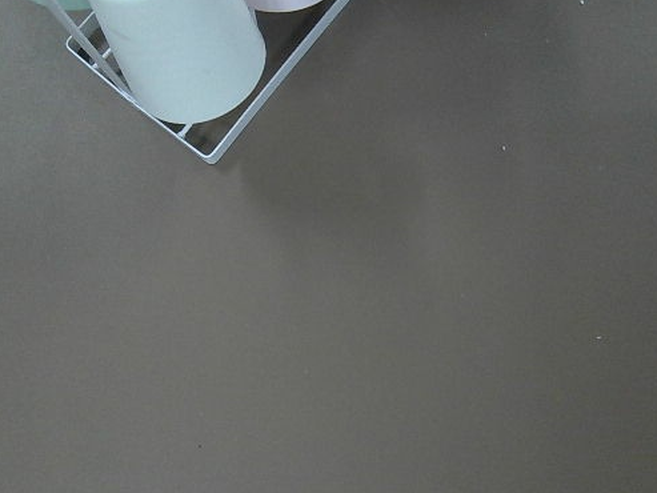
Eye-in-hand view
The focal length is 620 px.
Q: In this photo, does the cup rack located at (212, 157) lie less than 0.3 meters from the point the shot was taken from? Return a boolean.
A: False
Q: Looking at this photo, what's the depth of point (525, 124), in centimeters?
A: 40.2 centimeters
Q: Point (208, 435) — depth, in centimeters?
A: 37.7 centimeters
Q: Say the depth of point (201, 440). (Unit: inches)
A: 14.8 inches
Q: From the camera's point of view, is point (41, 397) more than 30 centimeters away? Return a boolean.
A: True
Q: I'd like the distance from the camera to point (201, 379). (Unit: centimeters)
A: 38.3 centimeters
